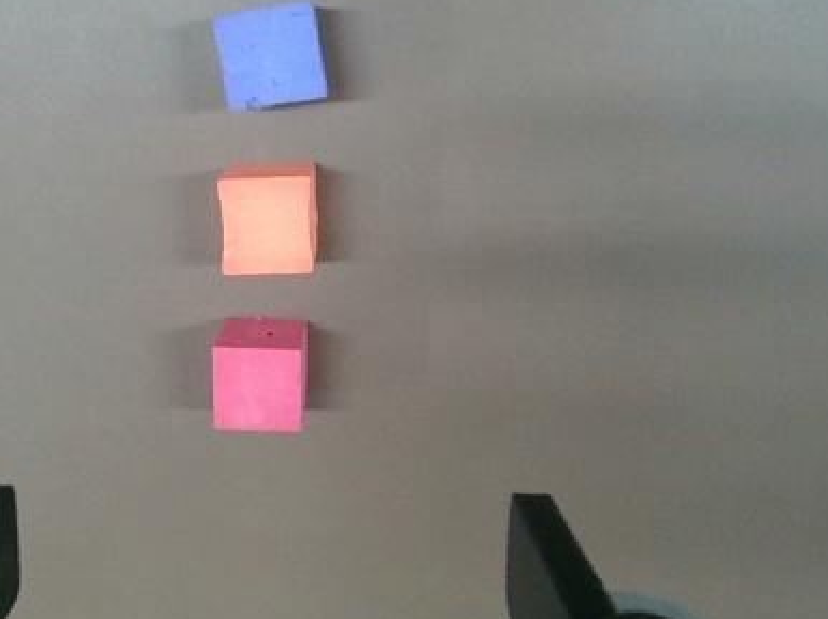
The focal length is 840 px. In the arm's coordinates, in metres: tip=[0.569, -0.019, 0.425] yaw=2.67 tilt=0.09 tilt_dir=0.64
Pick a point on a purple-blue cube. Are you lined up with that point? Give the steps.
Purple-blue cube: at (269, 46)
Spot straight below the gripper: (326, 211)
Error right in the image ≈ -0.031 m
Error up in the image ≈ 0.112 m
Image right, in the arm's axes = (cos(yaw), sin(yaw)) = (cos(2.67), sin(2.67)) = (-0.891, 0.454)
Image up, in the arm's axes = (-sin(yaw), cos(yaw)) = (-0.454, -0.891)
Move = error right × image right + error up × image up = -0.031 × (-0.891, 0.454) + 0.112 × (-0.454, -0.891) = (-0.023, -0.114) m
Goal = tip + move = (0.569, -0.019) + (-0.023, -0.114) = (0.546, -0.133) m
Length of the move = √((-0.023)² + (-0.114)²) = 0.116 m
Lined up (within 0.02 m)? 0.116 ≥ 0.02, so no
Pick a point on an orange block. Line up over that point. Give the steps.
Orange block: at (269, 207)
Spot straight below the gripper: (326, 211)
Error right in the image ≈ -0.034 m
Error up in the image ≈ 0.012 m
Image right, in the arm's axes = (cos(yaw), sin(yaw)) = (cos(2.67), sin(2.67)) = (-0.891, 0.454)
Image up, in the arm's axes = (-sin(yaw), cos(yaw)) = (-0.454, -0.891)
Move = error right × image right + error up × image up = -0.034 × (-0.891, 0.454) + 0.012 × (-0.454, -0.891) = (0.025, -0.026) m
Goal = tip + move = (0.569, -0.019) + (0.025, -0.026) = (0.594, -0.045) m
Length of the move = √(0.025² + (-0.026)²) = 0.036 m
Lined up to begin with (within 0.02 m)? 0.036 ≥ 0.02, so no
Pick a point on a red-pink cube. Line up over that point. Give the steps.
Red-pink cube: at (259, 351)
Spot straight below the gripper: (326, 211)
Error right in the image ≈ -0.045 m
Error up in the image ≈ -0.086 m
Image right, in the arm's axes = (cos(yaw), sin(yaw)) = (cos(2.67), sin(2.67)) = (-0.891, 0.454)
Image up, in the arm's axes = (-sin(yaw), cos(yaw)) = (-0.454, -0.891)
Move = error right × image right + error up × image up = -0.045 × (-0.891, 0.454) + (-0.086) × (-0.454, -0.891) = (0.079, 0.056) m
Goal = tip + move = (0.569, -0.019) + (0.079, 0.056) = (0.648, 0.037) m
Length of the move = √(0.079² + 0.056²) = 0.097 m
Lined up to begin with (within 0.02 m)? 0.097 ≥ 0.02, so no
